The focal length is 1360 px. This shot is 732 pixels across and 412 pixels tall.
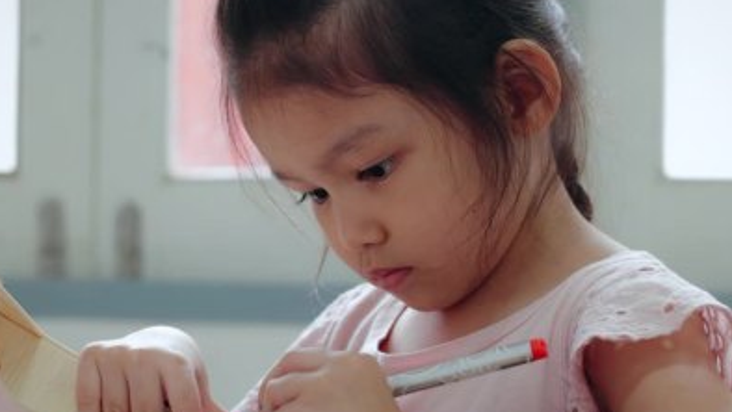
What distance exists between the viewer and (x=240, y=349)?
1398 millimetres

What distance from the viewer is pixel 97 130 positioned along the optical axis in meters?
1.49

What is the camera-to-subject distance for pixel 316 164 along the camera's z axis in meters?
0.72

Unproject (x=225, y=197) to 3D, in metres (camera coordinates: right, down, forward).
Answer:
(-0.15, -0.01, 1.47)

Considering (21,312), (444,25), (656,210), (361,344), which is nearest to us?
(21,312)

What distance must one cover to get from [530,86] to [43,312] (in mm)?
817

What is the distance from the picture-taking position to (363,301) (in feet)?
3.23

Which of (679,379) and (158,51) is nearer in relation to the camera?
(679,379)

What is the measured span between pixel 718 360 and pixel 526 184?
7.1 inches

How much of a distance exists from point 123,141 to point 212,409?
0.74 m

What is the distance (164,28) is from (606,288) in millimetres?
867

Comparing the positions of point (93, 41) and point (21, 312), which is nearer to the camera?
point (21, 312)

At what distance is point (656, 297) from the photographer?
67cm

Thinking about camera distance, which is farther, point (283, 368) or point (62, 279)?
point (62, 279)

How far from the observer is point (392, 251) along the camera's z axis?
75 cm

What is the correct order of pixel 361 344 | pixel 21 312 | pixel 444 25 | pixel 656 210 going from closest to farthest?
1. pixel 21 312
2. pixel 444 25
3. pixel 361 344
4. pixel 656 210

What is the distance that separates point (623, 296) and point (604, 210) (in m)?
0.68

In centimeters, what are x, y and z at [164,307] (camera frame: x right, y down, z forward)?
(-21, 11, 143)

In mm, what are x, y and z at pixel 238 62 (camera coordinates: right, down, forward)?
(-73, -82, 779)

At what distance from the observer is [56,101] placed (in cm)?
150

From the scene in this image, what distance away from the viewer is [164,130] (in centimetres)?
148

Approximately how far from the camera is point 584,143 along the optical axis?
0.89 m

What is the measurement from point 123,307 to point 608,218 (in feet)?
1.68
